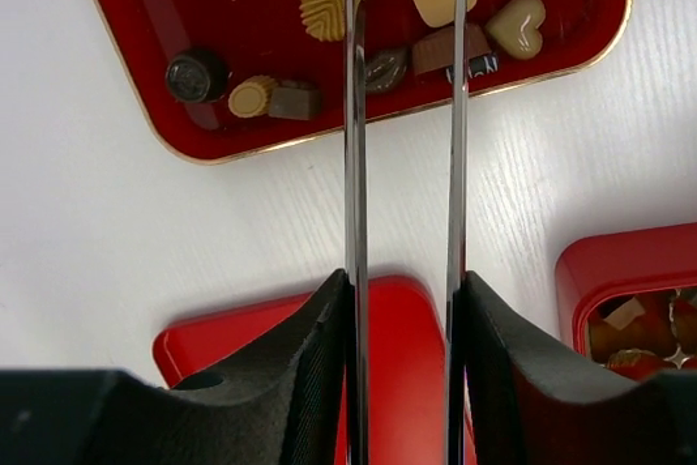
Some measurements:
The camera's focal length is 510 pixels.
<question>Suppose the chocolate at [387, 67] is dragged straight away from the cream heart at [514, 25]. Which way does it move in the camera's view, right or left?</question>
<answer>left</answer>
<question>Of the chocolate at [387, 67] and the cream heart at [514, 25], how many sit further right in the photo than the cream heart at [514, 25]: none or one?</question>
<answer>none</answer>
